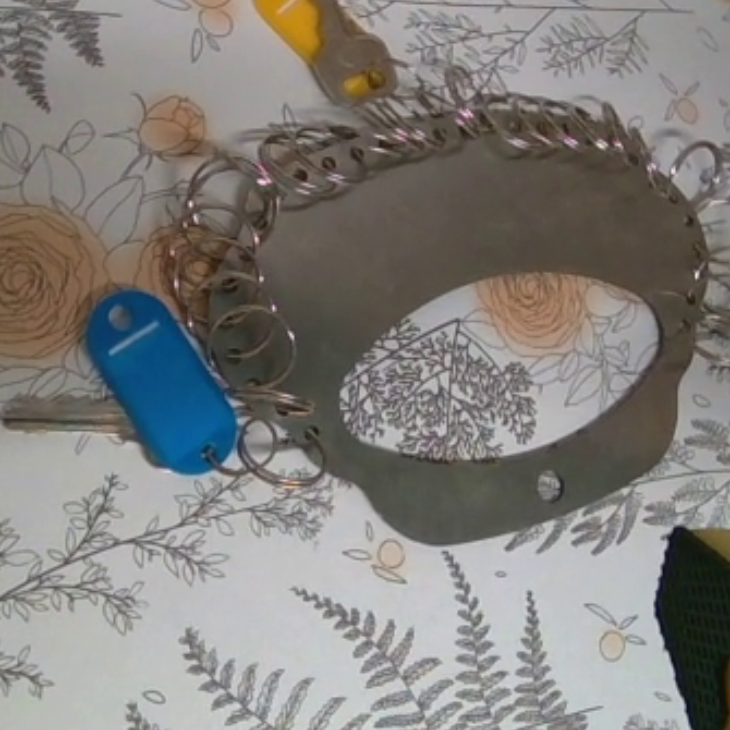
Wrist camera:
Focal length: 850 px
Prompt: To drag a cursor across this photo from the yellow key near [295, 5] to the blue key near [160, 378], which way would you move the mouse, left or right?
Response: left

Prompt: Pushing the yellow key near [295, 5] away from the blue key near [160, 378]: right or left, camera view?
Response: right

